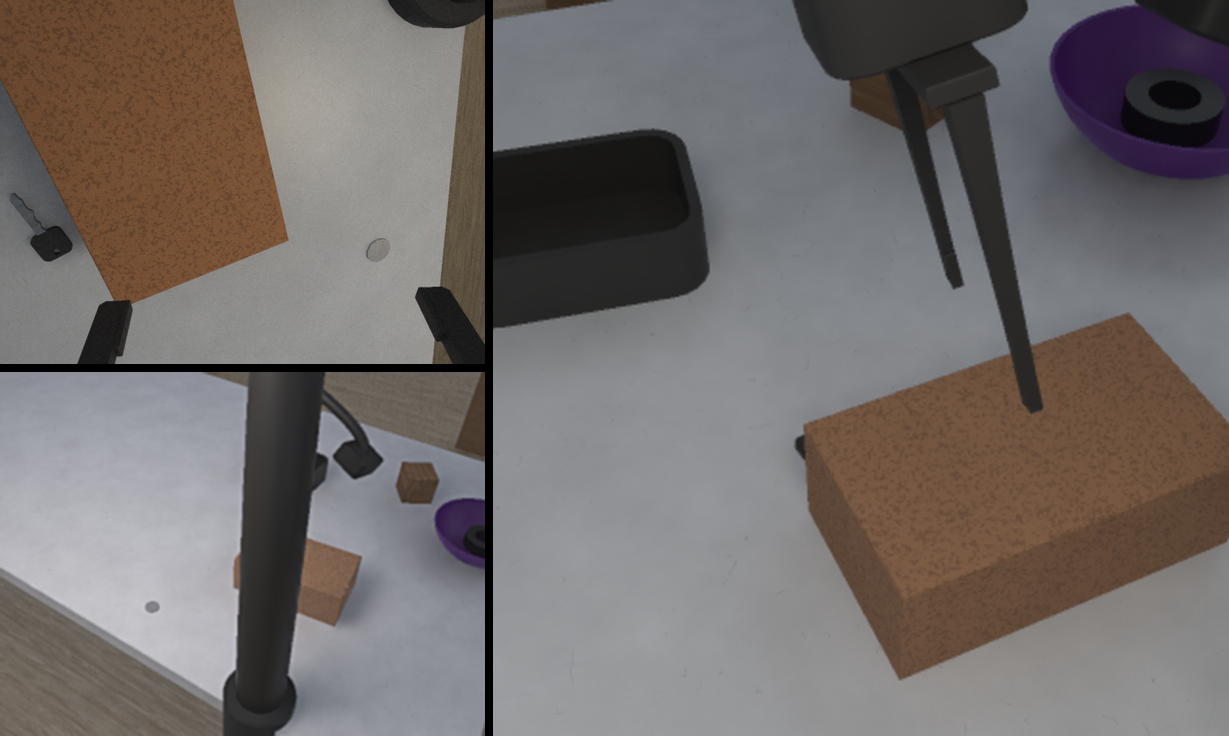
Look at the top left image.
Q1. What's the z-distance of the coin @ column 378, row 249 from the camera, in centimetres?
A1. Around 31.6 centimetres.

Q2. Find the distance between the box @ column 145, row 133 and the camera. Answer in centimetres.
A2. Around 16.8 centimetres.

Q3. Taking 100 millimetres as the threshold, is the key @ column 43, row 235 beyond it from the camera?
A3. Yes.

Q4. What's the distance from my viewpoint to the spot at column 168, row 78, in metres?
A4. Around 0.163 metres.

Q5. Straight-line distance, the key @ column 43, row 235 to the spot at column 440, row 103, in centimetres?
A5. Around 27.5 centimetres.

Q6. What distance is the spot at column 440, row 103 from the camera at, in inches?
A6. Around 11.2 inches.

